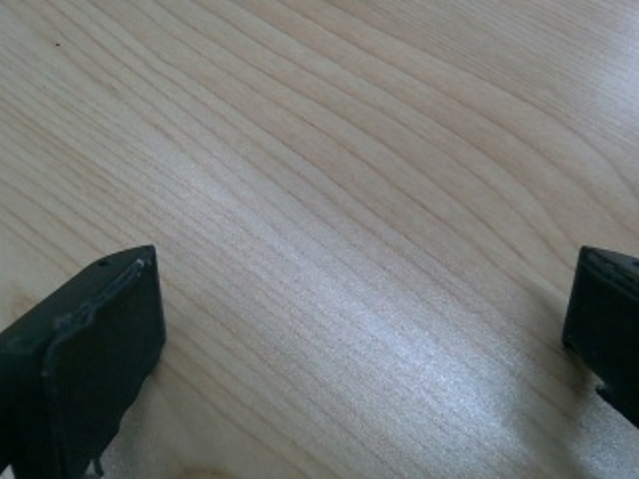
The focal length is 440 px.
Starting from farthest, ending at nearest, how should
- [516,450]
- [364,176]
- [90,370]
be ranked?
[364,176], [516,450], [90,370]

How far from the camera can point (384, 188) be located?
117 mm

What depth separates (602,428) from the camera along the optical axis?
8.9 centimetres

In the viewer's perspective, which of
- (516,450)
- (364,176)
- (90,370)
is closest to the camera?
(90,370)

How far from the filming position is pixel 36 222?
11.3 cm

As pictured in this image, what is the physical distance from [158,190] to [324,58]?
0.221 feet

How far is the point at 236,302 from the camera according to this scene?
103 mm

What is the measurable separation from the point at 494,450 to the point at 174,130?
0.12 m

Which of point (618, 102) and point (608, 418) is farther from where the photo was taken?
point (618, 102)

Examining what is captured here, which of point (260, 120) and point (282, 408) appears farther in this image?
point (260, 120)

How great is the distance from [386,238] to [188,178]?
0.06 metres

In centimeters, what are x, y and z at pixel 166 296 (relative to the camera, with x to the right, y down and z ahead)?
(-3.6, 1.4, 10.4)

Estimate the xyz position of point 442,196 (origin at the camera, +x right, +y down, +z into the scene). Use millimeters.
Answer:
(33, -11, 115)

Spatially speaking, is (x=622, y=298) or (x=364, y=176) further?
(x=364, y=176)

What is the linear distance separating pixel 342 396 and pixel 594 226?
7.7 centimetres

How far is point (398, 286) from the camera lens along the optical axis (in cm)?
10.4

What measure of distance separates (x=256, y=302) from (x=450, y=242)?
0.164ft

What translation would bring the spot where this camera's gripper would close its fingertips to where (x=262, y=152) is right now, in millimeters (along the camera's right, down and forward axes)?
(-26, -31, 10)

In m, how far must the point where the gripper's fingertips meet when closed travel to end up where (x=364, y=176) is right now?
0.02

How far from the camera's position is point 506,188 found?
0.12 meters

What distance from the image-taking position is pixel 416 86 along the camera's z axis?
0.13 meters

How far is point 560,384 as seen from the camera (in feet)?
0.30

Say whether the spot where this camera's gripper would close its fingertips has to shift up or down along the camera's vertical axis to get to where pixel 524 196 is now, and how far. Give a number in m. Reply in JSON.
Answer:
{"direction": "up", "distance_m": 0.018}

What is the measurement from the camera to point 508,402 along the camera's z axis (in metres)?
0.09

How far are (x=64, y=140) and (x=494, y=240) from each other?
122mm

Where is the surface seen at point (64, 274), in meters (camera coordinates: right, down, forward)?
(-0.062, 0.009, 0.106)

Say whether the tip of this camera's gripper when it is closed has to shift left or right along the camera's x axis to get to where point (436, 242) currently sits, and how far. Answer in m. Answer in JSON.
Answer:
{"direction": "right", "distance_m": 0.019}
